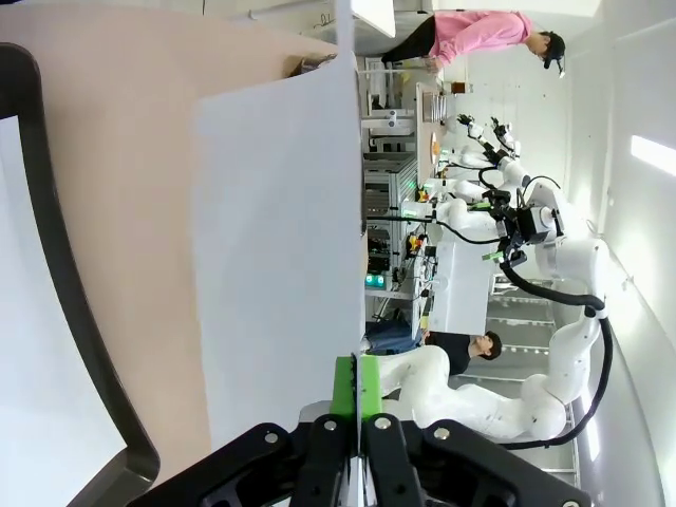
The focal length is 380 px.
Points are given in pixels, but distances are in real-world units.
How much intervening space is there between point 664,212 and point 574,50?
290.3 centimetres

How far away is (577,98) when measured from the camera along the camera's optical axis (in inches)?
159.54

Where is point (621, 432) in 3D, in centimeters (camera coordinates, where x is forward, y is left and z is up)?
(233.8, -241.7, -149.1)

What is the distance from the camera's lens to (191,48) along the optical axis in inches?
13.56

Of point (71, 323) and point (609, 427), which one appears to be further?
point (609, 427)

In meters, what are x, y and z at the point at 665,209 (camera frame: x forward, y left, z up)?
(2.094, -2.488, 0.355)

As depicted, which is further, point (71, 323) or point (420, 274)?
point (420, 274)

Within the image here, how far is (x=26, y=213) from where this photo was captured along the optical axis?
203 millimetres

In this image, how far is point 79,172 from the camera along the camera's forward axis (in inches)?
9.78

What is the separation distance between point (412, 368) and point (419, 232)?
70.81 inches

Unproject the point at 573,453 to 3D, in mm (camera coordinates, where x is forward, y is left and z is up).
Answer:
(3035, -2442, -2034)

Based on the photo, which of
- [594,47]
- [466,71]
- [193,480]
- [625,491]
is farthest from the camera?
[466,71]

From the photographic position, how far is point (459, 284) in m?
2.450

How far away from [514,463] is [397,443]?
3.0 cm

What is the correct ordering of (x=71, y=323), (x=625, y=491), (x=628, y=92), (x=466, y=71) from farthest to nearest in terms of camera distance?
1. (x=466, y=71)
2. (x=628, y=92)
3. (x=625, y=491)
4. (x=71, y=323)

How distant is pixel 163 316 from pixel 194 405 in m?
0.124

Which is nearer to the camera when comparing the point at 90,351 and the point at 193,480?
the point at 193,480

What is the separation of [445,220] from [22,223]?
7.821 ft

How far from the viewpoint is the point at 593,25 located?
285.7cm

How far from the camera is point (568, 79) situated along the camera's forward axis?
4.219m

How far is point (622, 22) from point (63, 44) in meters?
4.002

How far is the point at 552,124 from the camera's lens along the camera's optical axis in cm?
454.4

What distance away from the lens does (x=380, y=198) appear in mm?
2993
